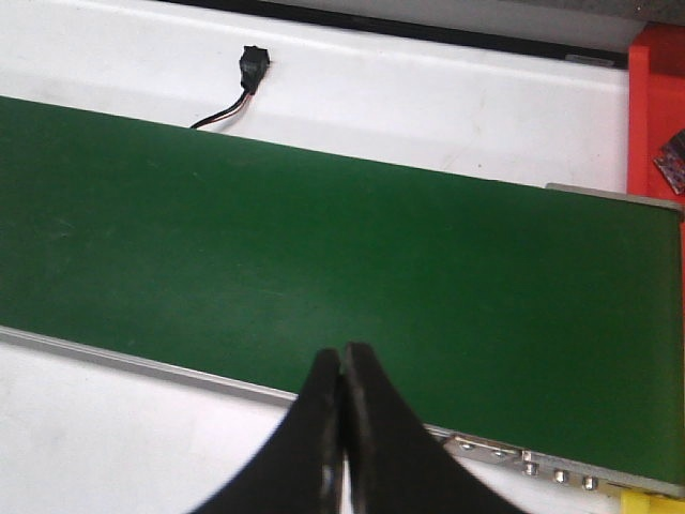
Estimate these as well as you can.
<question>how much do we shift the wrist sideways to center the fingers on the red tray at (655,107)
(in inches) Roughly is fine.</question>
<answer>10 inches right</answer>
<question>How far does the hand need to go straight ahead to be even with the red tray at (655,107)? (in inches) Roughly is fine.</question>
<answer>13 inches</answer>
